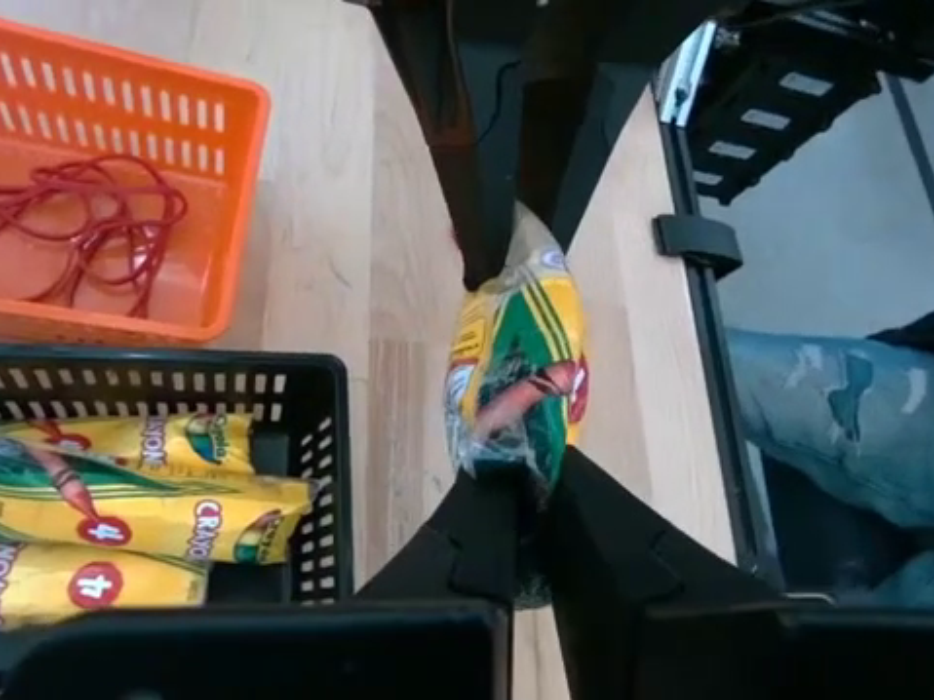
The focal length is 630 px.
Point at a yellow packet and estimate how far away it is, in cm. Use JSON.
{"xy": [71, 498], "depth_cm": 18.7}
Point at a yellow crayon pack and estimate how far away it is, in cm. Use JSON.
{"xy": [192, 441], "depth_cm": 22.2}
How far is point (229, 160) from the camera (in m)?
0.28
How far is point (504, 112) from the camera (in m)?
0.14
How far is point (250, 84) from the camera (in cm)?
25.1
